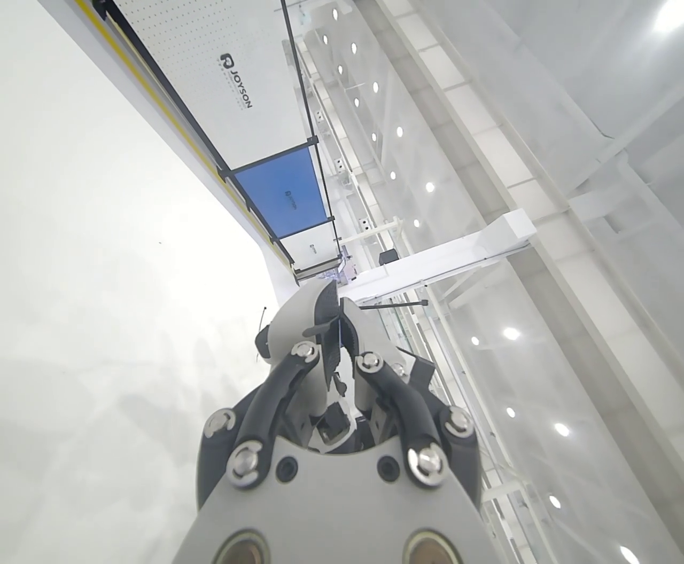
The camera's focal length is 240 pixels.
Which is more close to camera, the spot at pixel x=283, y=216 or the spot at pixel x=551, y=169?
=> spot at pixel x=283, y=216
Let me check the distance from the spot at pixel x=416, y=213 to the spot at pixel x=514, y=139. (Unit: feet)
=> 6.1
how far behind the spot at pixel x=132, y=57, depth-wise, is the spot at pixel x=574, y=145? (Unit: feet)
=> 4.6
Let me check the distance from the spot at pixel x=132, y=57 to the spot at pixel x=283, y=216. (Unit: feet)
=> 4.6
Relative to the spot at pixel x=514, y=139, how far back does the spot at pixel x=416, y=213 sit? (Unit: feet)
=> 5.3
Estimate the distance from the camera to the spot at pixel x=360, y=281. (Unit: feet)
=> 11.1
